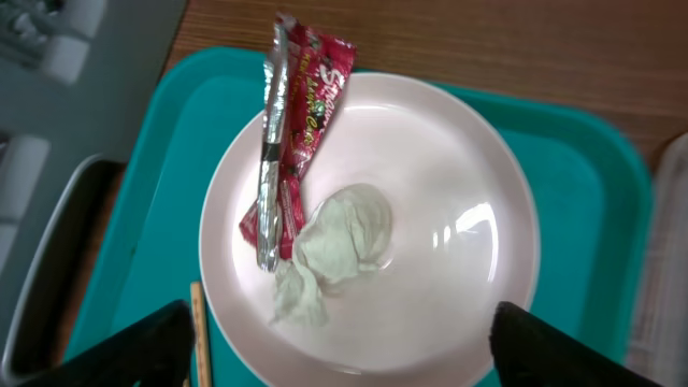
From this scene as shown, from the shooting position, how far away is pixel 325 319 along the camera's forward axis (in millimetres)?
202

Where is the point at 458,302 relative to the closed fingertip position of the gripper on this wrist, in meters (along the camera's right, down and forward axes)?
(0.062, 0.024, 0.089)

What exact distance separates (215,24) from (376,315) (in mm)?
233

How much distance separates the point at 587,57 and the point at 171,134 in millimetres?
272

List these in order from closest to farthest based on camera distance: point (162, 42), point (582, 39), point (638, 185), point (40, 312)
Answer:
point (638, 185) < point (582, 39) < point (40, 312) < point (162, 42)

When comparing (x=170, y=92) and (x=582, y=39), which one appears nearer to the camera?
(x=582, y=39)

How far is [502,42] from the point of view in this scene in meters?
0.214

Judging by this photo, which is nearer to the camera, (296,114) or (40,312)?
(296,114)

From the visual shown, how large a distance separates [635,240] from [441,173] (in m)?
0.098

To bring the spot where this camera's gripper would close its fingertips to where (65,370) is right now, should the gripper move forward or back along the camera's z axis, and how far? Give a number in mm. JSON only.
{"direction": "back", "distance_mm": 36}

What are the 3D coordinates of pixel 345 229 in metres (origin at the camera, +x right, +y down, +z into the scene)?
(0.003, 0.022, 0.206)

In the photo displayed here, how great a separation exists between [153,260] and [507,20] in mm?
278

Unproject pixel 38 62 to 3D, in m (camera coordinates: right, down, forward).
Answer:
(-0.170, -0.073, 0.194)

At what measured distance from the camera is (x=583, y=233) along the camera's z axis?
0.611ft

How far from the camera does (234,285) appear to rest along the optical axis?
0.690 ft

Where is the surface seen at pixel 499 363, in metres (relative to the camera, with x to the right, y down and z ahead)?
(0.041, 0.045, 0.091)

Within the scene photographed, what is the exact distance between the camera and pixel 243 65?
0.238 meters

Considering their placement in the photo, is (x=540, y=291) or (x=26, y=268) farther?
(x=26, y=268)

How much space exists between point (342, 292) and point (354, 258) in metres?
0.021

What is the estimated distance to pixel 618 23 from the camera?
0.663ft

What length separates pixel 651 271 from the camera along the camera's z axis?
0.545ft

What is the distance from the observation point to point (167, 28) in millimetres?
259

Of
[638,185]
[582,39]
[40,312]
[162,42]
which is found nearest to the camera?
[638,185]

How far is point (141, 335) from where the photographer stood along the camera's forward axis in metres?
0.072

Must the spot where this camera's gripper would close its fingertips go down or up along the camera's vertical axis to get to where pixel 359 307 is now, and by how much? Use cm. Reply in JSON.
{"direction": "down", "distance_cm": 3.2}

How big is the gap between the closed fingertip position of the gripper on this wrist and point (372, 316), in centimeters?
11.0

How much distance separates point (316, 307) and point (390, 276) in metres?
0.047
